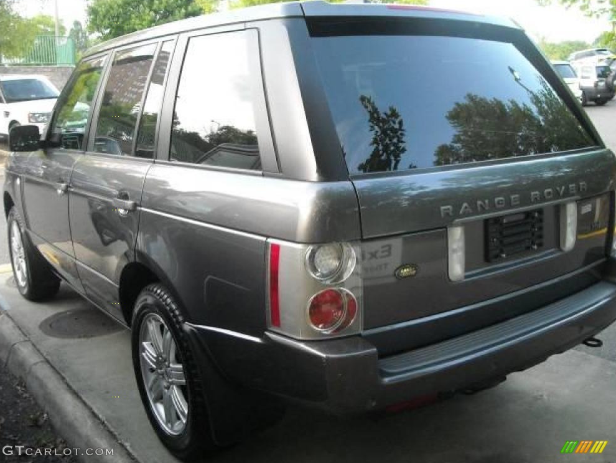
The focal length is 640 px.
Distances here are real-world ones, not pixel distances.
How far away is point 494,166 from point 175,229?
1351 millimetres

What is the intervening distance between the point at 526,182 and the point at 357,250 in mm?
864

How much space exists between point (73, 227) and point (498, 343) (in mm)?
2593

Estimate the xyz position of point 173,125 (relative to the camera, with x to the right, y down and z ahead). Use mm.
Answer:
(-627, -492, 2954)

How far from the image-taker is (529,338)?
8.19 ft

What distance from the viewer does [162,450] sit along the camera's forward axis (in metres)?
3.03

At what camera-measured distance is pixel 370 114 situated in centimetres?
239

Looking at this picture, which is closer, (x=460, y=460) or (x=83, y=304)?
(x=460, y=460)

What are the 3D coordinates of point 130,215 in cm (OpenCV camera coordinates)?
(-86, -8, 306)

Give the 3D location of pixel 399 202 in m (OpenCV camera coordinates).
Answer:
(0.32, -0.10, 2.23)

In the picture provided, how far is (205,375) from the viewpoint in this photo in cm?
256

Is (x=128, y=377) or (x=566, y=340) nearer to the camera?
(x=566, y=340)

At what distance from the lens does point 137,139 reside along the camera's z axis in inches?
128

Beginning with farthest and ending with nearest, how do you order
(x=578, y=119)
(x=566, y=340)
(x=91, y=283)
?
(x=91, y=283) > (x=578, y=119) > (x=566, y=340)

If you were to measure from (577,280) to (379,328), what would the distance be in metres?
1.19

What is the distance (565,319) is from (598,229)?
1.93 ft

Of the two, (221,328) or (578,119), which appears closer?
(221,328)

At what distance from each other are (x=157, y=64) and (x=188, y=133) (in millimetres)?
533

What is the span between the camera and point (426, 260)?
231 centimetres

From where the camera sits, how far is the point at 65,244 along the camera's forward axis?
13.2 ft

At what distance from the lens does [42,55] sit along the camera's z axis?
25.9 m

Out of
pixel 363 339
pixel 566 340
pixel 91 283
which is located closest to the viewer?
pixel 363 339

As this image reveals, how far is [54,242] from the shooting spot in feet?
13.8
